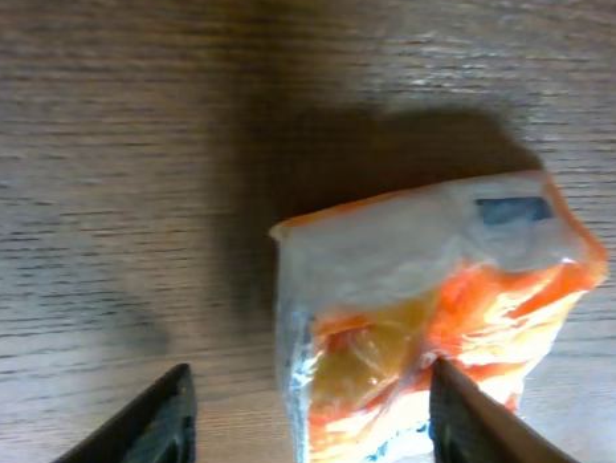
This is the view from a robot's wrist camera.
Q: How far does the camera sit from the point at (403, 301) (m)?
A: 0.067 m
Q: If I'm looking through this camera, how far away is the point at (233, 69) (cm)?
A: 5.9 cm
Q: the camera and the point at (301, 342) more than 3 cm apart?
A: yes
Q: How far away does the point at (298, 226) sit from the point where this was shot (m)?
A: 0.072 m
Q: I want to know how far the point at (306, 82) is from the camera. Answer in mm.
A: 61 mm
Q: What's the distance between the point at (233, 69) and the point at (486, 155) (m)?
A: 0.045 m
